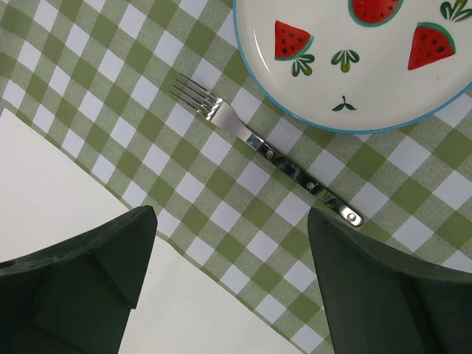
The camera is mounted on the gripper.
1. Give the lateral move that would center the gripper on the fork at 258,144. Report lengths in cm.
About 2.1 centimeters right, I think.
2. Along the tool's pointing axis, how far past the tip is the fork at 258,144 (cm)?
11.1 centimeters along the approach axis.
